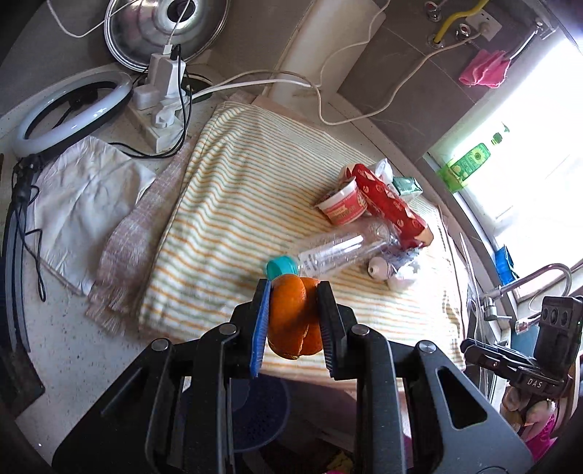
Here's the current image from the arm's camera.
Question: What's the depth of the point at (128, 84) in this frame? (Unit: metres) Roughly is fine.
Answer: 0.23 metres

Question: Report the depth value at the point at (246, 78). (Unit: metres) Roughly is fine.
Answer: 0.41 metres

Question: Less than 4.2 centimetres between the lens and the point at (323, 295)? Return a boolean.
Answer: false

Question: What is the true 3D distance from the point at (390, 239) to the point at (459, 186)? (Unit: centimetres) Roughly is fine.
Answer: 43 centimetres

